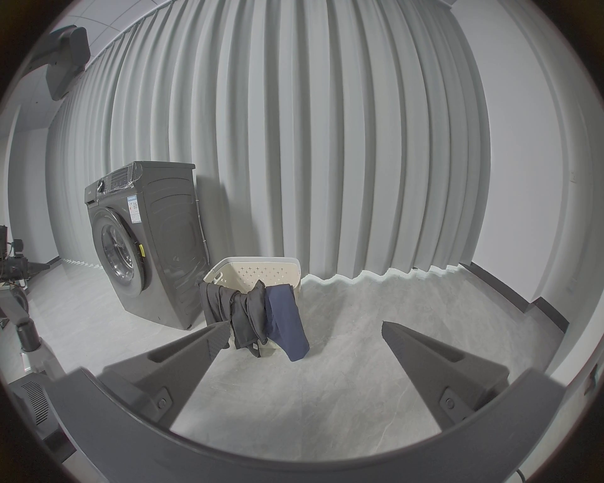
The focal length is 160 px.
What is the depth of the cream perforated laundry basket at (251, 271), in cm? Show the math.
Physical size ≈ 40.3 cm
Opposite edges: (215, 264), (300, 281)
Size in the image = √((300 − 215)² + (281 − 264)²) = 87 px
Depth = focal length × physical size ÷ size in the image = 160 × 40.3 ÷ 87 = 74.1 cm
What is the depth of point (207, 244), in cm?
103.2
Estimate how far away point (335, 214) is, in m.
1.012
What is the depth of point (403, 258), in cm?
113.3
